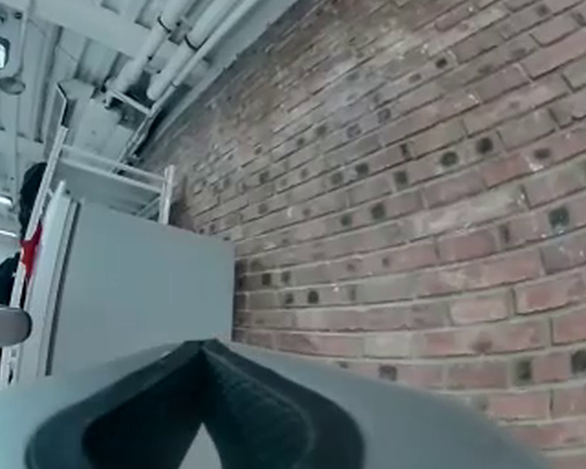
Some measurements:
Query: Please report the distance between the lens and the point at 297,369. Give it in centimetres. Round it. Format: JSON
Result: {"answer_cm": 9}
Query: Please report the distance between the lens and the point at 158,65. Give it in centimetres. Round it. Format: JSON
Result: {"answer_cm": 134}
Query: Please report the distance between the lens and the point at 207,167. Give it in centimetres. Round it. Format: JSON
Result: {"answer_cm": 122}
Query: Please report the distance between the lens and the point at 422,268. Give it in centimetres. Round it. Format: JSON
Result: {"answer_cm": 58}
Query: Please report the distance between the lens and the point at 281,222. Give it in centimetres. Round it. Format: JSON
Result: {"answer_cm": 86}
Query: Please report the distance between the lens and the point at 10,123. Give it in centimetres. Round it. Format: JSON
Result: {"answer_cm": 167}
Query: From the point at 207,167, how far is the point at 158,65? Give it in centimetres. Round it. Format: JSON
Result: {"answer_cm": 82}
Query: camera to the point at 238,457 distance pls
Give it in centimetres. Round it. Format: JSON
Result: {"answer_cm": 8}
